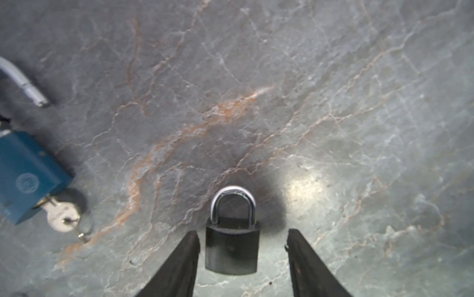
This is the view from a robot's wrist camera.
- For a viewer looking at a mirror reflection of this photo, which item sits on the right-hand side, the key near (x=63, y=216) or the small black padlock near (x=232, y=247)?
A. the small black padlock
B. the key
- B
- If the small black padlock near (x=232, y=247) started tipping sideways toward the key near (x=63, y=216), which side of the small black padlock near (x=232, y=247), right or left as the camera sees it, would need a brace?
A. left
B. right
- A
